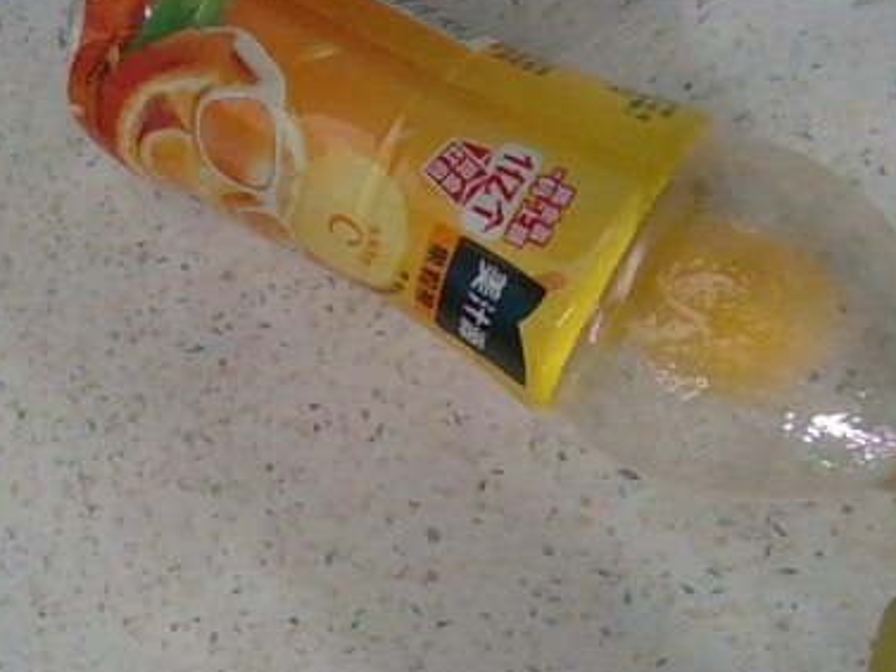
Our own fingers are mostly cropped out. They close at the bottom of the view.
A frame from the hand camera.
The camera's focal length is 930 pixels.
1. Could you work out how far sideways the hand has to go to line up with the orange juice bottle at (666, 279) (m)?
Right by 0.042m
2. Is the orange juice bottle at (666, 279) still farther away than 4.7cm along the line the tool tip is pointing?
Yes
